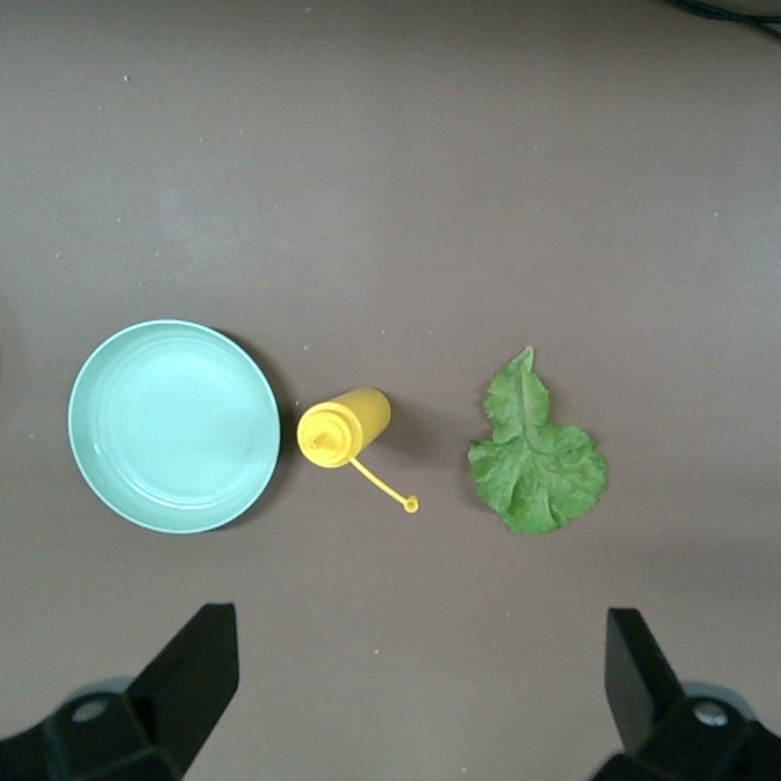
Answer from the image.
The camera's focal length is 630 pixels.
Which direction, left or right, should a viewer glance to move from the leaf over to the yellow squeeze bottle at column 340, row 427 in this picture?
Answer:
Left.
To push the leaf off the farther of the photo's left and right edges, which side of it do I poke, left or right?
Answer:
Right.
